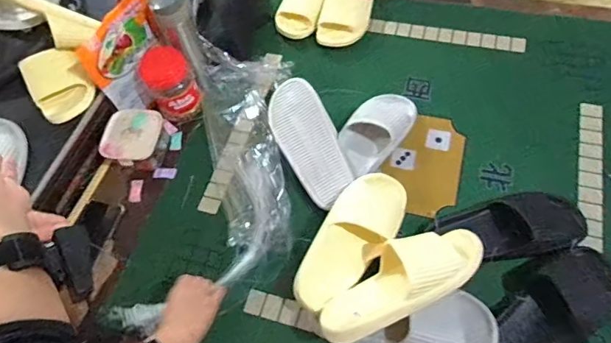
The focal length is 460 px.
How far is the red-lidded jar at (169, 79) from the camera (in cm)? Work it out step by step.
Edges: (150, 48), (193, 117)
Physical span: about 16.4 cm
Span in the image = sqrt((193 - 150)^2 + (117 - 48)^2) = 81 px
Distance = focal length * physical span / span in the image = 460 * 16.4 / 81 = 93.1 cm
